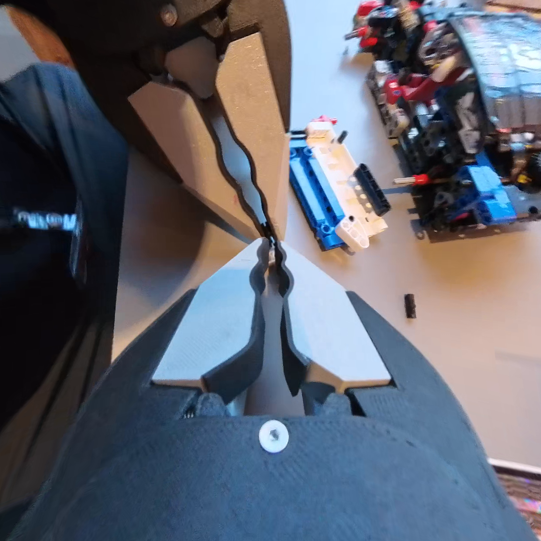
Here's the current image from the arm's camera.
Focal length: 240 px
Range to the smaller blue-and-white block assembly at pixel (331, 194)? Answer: 174mm
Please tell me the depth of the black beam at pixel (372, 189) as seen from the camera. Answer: 165mm
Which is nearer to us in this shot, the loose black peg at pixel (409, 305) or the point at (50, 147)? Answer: the loose black peg at pixel (409, 305)
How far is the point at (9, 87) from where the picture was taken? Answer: 287mm
